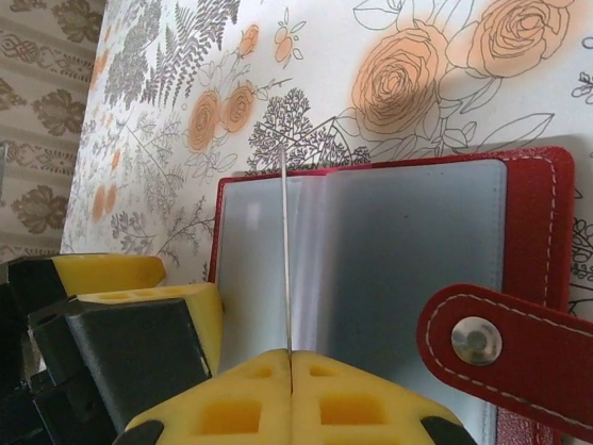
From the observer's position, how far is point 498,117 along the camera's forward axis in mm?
116

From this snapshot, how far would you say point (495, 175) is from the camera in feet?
0.348

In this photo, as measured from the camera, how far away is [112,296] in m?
0.150

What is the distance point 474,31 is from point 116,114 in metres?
0.380

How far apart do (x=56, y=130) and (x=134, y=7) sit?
0.805 feet

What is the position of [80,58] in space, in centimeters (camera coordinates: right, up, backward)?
(-32.0, 24.3, -59.6)

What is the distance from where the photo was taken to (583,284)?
9.6 cm

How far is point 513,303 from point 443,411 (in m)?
0.030

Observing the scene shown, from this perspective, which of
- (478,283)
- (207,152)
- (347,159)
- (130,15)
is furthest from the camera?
(130,15)

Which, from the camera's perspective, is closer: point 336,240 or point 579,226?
point 579,226

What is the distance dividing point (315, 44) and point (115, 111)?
0.311 metres

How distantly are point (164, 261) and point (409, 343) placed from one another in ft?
0.640

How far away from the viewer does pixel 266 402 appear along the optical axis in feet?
0.227

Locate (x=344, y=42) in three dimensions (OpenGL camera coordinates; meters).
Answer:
(0.020, 0.075, -0.170)

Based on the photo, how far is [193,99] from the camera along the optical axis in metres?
0.277

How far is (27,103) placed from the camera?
1.821 ft

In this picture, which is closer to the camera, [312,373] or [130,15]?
[312,373]

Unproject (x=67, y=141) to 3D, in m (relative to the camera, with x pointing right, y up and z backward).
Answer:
(-0.332, 0.118, -0.589)

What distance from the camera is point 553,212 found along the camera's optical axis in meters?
0.097

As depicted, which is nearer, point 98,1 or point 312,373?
point 312,373

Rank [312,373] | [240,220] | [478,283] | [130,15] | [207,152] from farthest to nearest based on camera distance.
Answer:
[130,15] → [207,152] → [240,220] → [478,283] → [312,373]

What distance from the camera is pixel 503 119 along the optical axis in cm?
11.5

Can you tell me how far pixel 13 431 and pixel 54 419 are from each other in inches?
0.82
